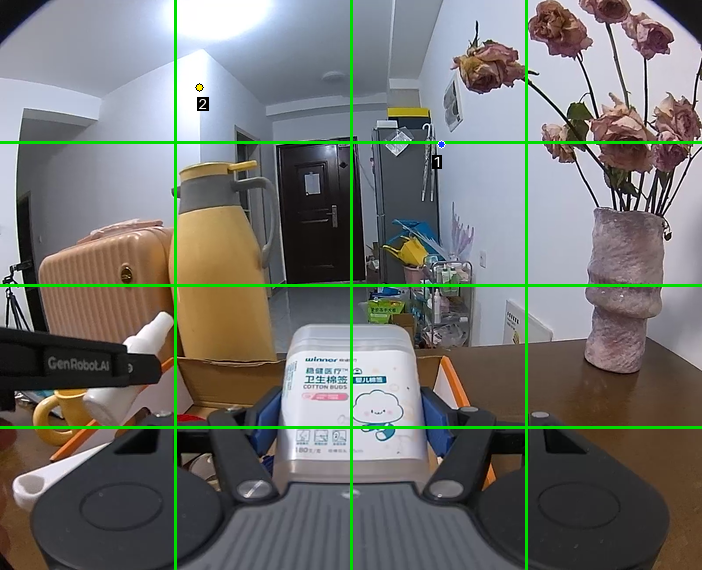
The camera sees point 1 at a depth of 2.35m.
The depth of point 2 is 2.10m.
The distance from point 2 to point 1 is 2.17m.
